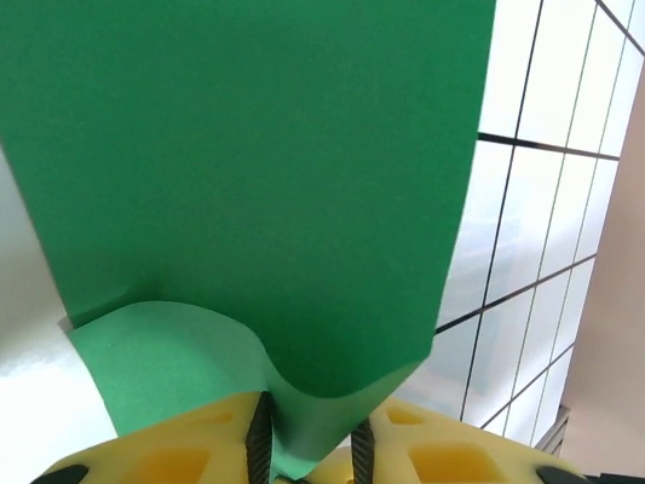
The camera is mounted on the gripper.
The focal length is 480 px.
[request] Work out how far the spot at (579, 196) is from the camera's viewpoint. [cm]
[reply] approx. 40 cm
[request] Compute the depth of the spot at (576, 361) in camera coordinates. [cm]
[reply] approx. 57 cm
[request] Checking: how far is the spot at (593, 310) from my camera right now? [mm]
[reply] approx. 557 mm
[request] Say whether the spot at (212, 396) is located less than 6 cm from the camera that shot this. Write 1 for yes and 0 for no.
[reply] 0
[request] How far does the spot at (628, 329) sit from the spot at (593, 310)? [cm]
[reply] approx. 4 cm
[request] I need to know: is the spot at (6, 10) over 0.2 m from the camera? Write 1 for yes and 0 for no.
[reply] 0
